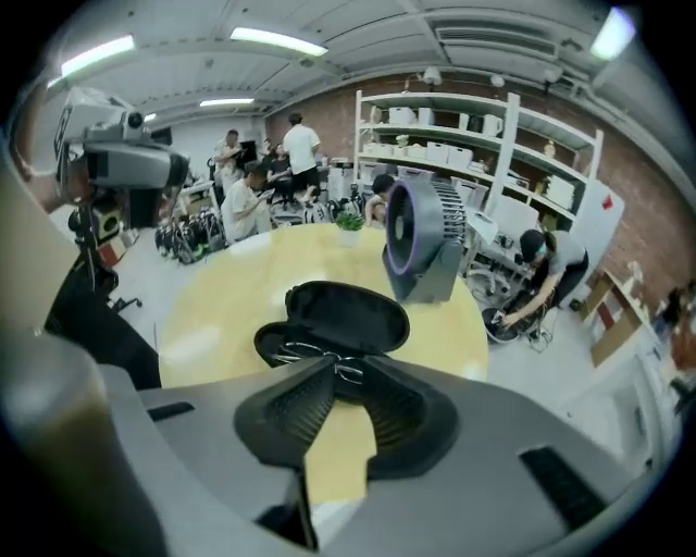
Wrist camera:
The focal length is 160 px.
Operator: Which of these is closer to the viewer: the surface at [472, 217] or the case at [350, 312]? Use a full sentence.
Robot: Between the surface at [472, 217] and the case at [350, 312], the lens is nearest to the case at [350, 312].
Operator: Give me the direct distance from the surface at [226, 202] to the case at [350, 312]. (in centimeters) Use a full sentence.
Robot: Between the surface at [226, 202] and the case at [350, 312], the distance is 180.1 centimetres.
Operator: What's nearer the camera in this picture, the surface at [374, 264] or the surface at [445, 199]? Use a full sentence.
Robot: Looking at the surface at [374, 264] and the surface at [445, 199], the camera sits closer to the surface at [445, 199].
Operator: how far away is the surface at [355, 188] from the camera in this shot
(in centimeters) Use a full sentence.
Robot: From the lens, the surface at [355, 188] is about 226.3 centimetres away.
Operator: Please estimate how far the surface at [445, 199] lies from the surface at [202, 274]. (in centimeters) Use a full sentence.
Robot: distance from the surface at [445, 199] to the surface at [202, 274] is roughly 46.8 centimetres
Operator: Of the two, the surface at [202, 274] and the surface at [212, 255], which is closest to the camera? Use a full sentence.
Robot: Weighing the surface at [202, 274] against the surface at [212, 255] for camera distance, the nearer is the surface at [202, 274].
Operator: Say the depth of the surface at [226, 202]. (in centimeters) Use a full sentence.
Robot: Measured from the camera, the surface at [226, 202] is 133.1 centimetres away.
